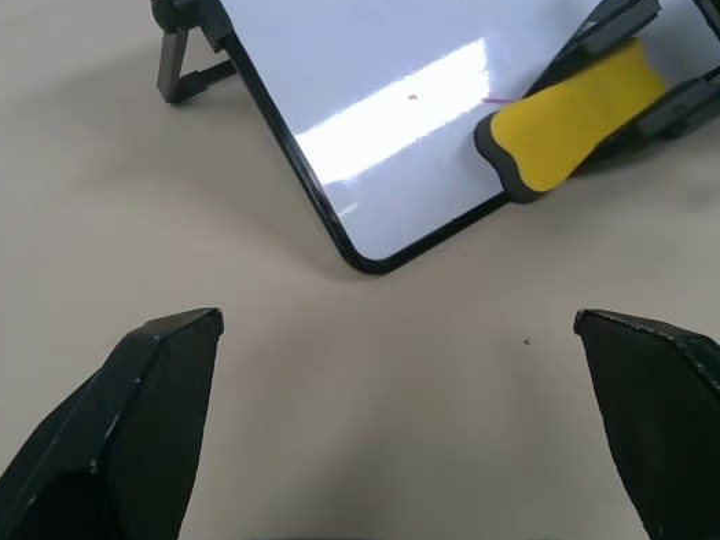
(1) The point at column 232, row 256 and the point at column 324, row 248: distance?
Options: 0.030 m | 0.015 m
Solution: 0.030 m
(2) The point at column 90, row 441 and the point at column 616, row 63: distance?
Options: 0.186 m | 0.039 m | 0.403 m | 0.086 m
Solution: 0.186 m
(3) The point at column 389, row 133 and the point at column 569, row 83: distance?
Options: 0.032 m | 0.061 m
Solution: 0.061 m
(4) camera to the point at column 90, row 441 distance pls
Options: 0.107 m | 0.060 m
Solution: 0.060 m
